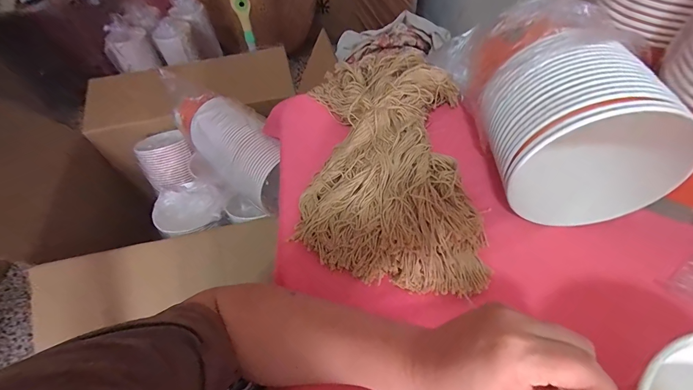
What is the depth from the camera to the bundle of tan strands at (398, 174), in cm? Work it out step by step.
Opposite edges: (409, 48), (410, 291)
Real size across the line of sight ≈ 33.3 cm
Apparent size = √((410 − 409)² + (291 − 48)²) = 243 px
Focal length ≈ 330 px
Distance = focal length × real size ÷ apparent size = 330 × 33.3 ÷ 243 = 45.2 cm
